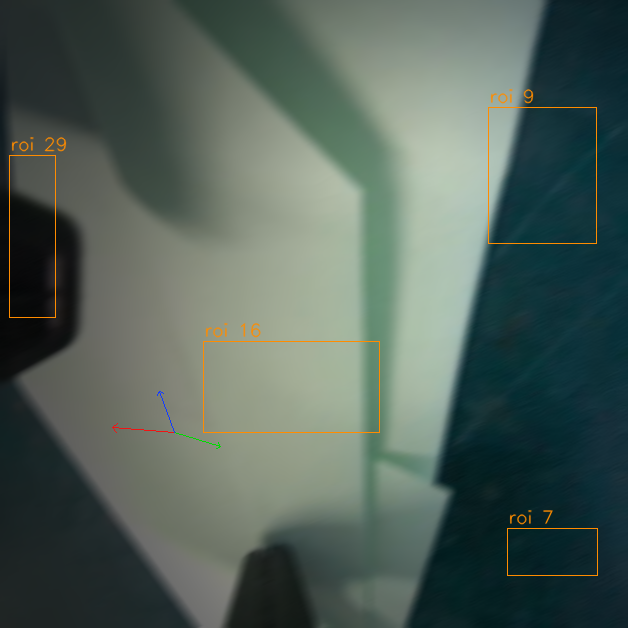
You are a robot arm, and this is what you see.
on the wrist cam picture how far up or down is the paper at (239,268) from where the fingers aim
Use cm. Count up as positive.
6

